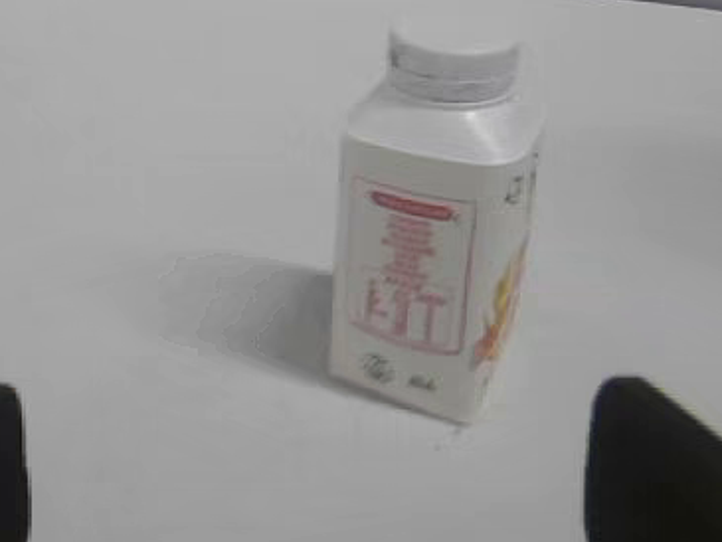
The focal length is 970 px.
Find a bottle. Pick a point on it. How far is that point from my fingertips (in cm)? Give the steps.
Where the fingertips would meet: pixel (307, 453), depth ~ 12.0 cm
Bottle: pixel (438, 228), depth ~ 33.5 cm
Ahead = object depth - fingertip depth = 33.5 - 12.0 = 21.5 cm
Right of the fingertips ~ 5.0 cm
Down from the fingertips ~ -1.4 cm
Straight-line distance = sqrt(ahead**2 + right**2 + down**2) = sqrt(21.5**2 + 5.0**2 + (-1.4)**2) = 22.1 cm
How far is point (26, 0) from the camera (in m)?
0.741
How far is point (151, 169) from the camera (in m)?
0.521
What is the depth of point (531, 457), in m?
0.352
